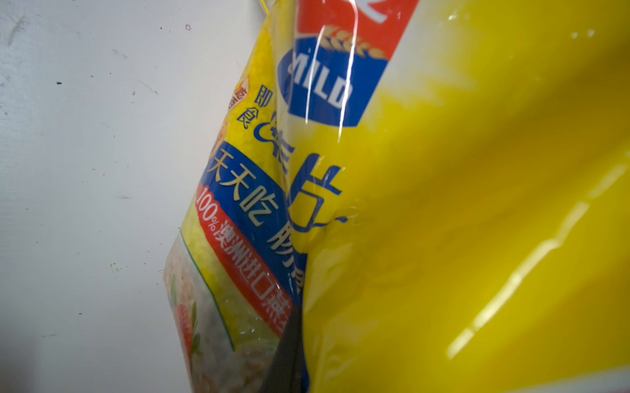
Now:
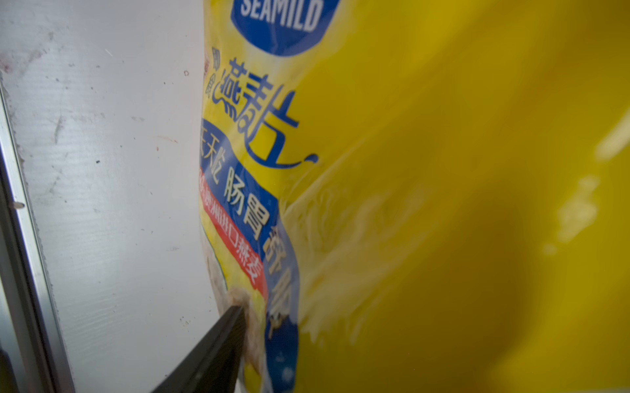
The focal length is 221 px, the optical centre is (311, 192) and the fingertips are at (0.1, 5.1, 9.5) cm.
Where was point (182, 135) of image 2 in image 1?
[166, 90]
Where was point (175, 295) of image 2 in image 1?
[112, 242]
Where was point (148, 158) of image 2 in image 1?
[121, 100]
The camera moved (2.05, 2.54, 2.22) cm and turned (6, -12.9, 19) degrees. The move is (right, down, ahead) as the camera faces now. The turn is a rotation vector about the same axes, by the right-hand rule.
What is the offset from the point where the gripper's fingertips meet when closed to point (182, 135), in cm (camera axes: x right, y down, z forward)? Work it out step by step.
Match in image 1: (166, 90)
Lens distortion: small
Without the rotation = (166, 90) rotated by (-6, 12.9, -19) degrees = (214, 164)
Shift in x = 214 − 182 = 32 px
Pixels from centre = 214 − 311 = -97 px
Depth = (focal length × move right − pixels from centre × move ahead) / shift = (221 × 2.05 − (-97) × 2.22) / 32 = (453.05 − (-215.34)) / 32 = 668.39 / 32 = 20.9 cm
Right of the camera ≈ -12.1 cm
Down from the camera ≈ -5.0 cm
From the fingertips = (right, down, depth) − fingertips = (-12.1, -5.0, 20.9) − (0.1, 5.1, 9.5) = (-12.2, -10.1, 11.4) cm
Between the fingers? no
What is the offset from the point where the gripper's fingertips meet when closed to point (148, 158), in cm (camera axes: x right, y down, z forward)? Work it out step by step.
Match in image 1: (121, 100)
Lens distortion: small
Without the rotation = (121, 100) rotated by (-6, 12.9, -19) degrees = (185, 185)
Shift in x = 185 − 148 = 37 px
Pixels from centre = 185 − 311 = -126 px
Depth = (focal length × move right − pixels from centre × move ahead) / shift = (221 × 2.05 − (-126) × 2.22) / 37 = (453.05 − (-279.72)) / 37 = 732.77 / 37 = 19.8 cm
Right of the camera ≈ -14.6 cm
Down from the camera ≈ -2.8 cm
From the fingertips = (right, down, depth) − fingertips = (-14.6, -2.8, 19.8) − (0.1, 5.1, 9.5) = (-14.7, -7.9, 10.3) cm
Between the fingers? no
